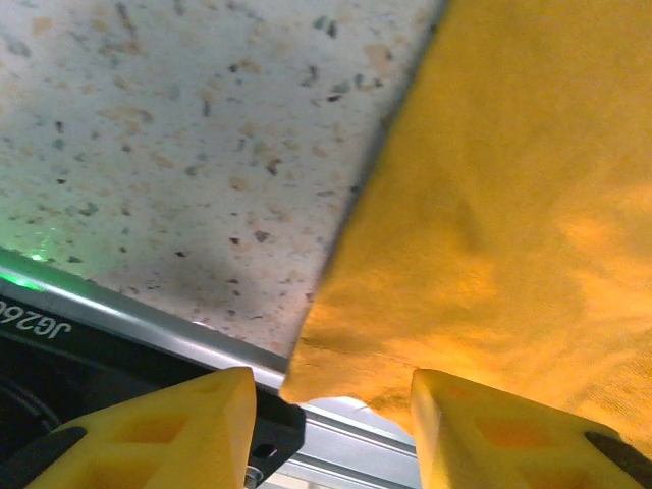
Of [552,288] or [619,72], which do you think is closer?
[619,72]

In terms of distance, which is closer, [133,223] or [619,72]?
[619,72]

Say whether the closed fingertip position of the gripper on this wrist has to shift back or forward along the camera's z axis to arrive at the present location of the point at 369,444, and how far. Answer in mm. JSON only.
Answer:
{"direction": "forward", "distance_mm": 53}

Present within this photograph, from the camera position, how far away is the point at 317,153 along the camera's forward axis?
78 millimetres

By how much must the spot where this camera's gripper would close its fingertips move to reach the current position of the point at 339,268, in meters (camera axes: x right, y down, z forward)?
(0.002, -0.028, 0.000)

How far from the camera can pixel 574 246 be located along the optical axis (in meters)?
0.09

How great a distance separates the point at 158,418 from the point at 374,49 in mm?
75

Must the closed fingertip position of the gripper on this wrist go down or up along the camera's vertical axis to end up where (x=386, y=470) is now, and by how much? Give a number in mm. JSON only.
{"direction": "down", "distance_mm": 56}

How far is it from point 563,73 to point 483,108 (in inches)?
0.54

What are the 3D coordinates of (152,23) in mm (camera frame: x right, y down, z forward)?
(-29, -37, 65)

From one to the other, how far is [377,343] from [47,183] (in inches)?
3.39

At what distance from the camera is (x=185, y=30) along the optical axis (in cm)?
6.6

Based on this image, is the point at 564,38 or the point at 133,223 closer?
the point at 564,38

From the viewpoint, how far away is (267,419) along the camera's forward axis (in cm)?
12.0

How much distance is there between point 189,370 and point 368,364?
5.5cm

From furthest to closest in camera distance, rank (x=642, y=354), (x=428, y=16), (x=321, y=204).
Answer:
(x=642, y=354) > (x=321, y=204) > (x=428, y=16)

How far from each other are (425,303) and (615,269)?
4.4cm

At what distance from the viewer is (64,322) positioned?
4.33 inches

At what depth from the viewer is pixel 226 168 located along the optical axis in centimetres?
8.1

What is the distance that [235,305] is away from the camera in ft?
0.34

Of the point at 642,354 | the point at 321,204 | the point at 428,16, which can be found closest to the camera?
the point at 428,16

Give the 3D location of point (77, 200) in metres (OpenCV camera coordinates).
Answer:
(-0.055, -0.010, 0.086)

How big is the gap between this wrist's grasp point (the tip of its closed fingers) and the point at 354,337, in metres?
0.02

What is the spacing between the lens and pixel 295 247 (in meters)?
0.09

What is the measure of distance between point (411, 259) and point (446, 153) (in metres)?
0.03

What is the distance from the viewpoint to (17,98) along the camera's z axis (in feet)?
0.24

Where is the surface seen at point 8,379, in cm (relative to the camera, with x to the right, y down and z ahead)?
(-8.0, 3.4, 9.9)
